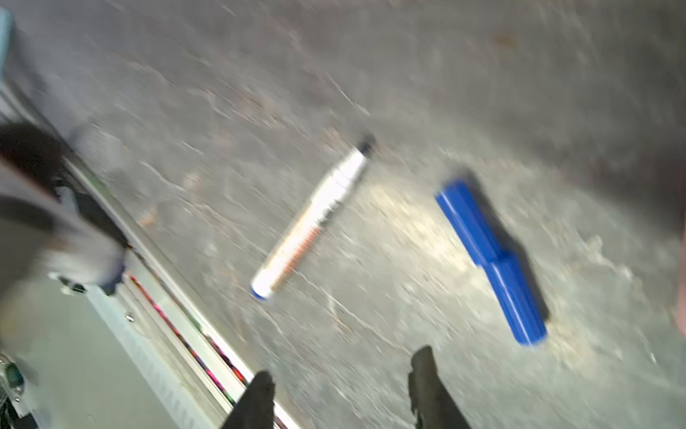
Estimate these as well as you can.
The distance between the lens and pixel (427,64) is 16.2 centimeters.
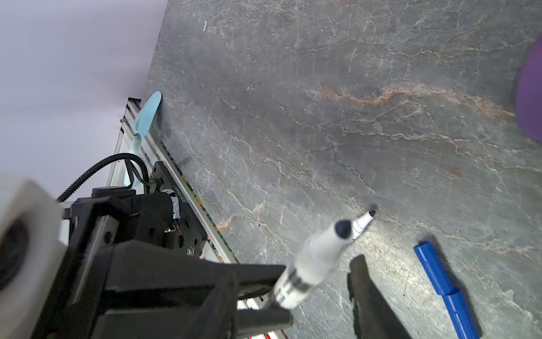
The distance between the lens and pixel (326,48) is 26.7 centimeters.
